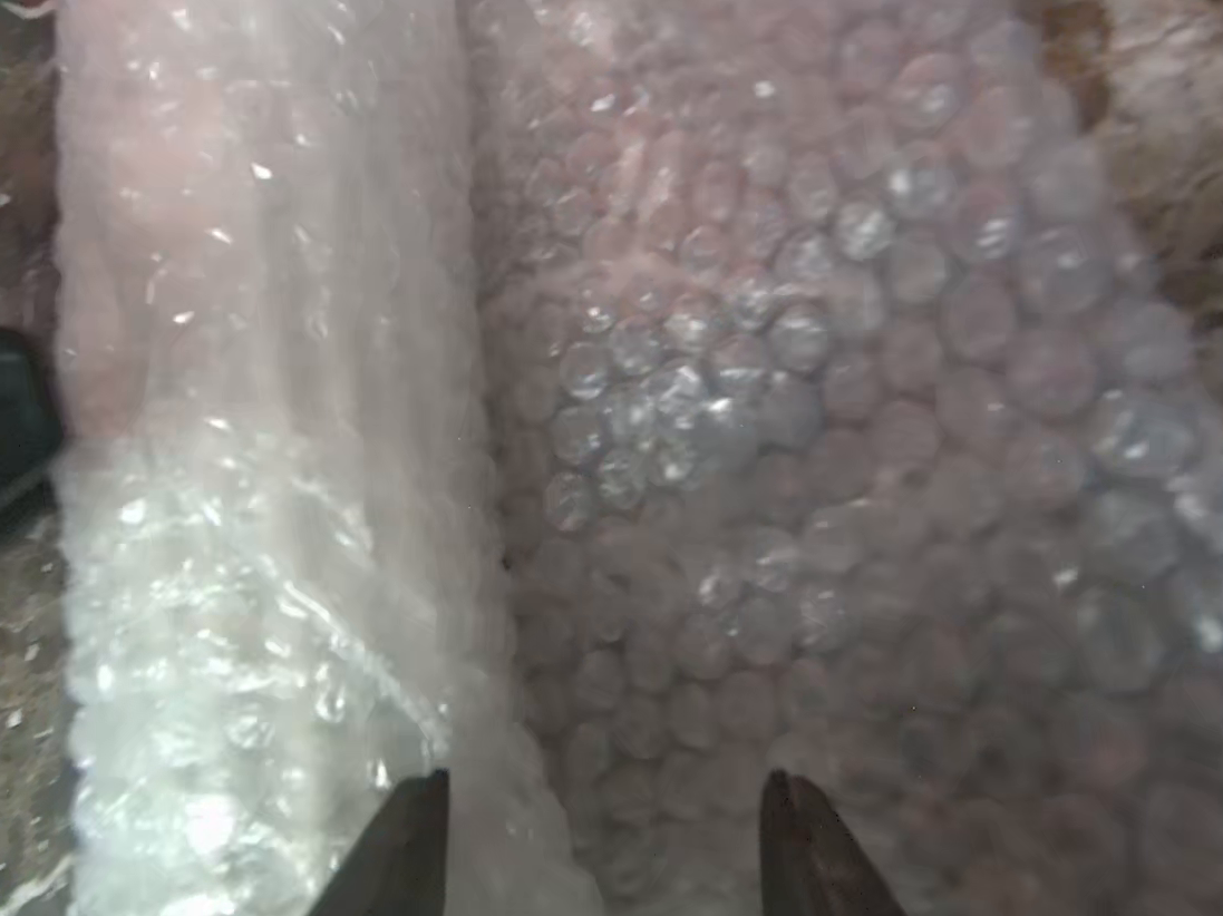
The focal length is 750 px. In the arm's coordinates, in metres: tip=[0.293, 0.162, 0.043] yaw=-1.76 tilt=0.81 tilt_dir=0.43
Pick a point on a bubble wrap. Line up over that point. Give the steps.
Bubble wrap: pixel (875, 408)
Where the gripper would land: (711, 738)
Error right in the image: about 0.028 m
Error up in the image: about 0.048 m
Image right, in the arm's axes = (cos(yaw), sin(yaw)) = (cos(-1.76), sin(-1.76)) = (-0.188, -0.982)
Image up, in the arm's axes = (-sin(yaw), cos(yaw)) = (0.982, -0.188)
Move = error right * image right + error up * image up = 0.028 * (-0.188, -0.982) + 0.048 * (0.982, -0.188) = (0.042, -0.037) m
Goal = tip + move = (0.293, 0.162) + (0.042, -0.037) = (0.335, 0.125) m
Length of the move = sqrt(0.042^2 + (-0.037)^2) = 0.056 m
Lined up to begin with (within 0.02 m)? 0.056 >= 0.02, so no
